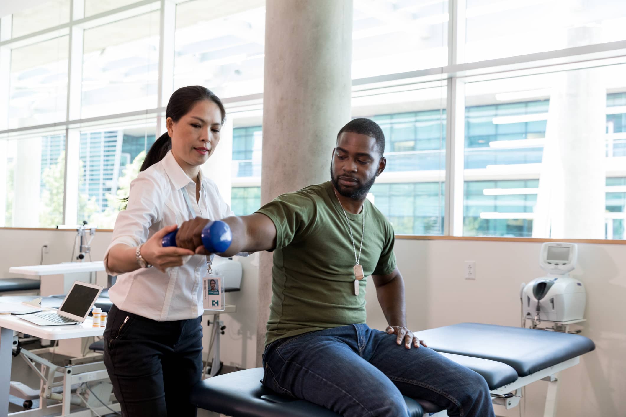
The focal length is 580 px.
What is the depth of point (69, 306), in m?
2.549
